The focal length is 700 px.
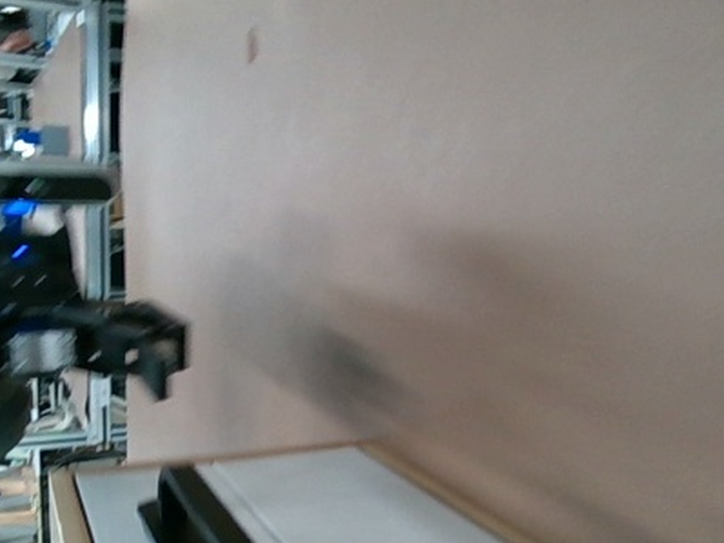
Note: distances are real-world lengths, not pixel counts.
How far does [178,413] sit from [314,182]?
51.7 cm

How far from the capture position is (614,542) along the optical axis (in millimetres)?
288

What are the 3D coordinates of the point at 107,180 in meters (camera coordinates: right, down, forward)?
(-0.165, -0.059, 0.453)

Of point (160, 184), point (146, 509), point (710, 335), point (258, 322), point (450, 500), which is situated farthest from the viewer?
point (160, 184)

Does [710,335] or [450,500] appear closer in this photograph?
[710,335]

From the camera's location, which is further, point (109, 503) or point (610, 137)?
point (109, 503)

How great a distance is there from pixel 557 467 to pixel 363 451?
16.5 cm

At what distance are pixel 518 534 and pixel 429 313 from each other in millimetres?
134

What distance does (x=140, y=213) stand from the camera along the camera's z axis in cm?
114.6

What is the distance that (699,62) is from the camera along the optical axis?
0.864 feet

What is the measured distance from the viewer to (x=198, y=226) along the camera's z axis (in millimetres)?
843

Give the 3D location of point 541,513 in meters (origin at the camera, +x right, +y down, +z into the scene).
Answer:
(0.084, 0.113, 0.326)

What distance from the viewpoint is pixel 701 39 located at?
0.863ft

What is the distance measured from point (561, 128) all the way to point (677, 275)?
8.9cm

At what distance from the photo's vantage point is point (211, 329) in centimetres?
79.3

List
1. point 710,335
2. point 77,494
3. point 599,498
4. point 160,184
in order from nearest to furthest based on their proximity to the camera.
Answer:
1. point 710,335
2. point 599,498
3. point 77,494
4. point 160,184

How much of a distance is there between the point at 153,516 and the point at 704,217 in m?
0.260

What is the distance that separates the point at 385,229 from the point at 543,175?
0.142 metres

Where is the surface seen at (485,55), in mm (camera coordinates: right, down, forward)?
(61, -108, 369)

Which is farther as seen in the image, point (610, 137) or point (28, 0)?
point (28, 0)

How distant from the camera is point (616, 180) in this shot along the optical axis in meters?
0.295

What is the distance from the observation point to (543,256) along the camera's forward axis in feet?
1.083

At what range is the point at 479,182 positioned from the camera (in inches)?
14.63
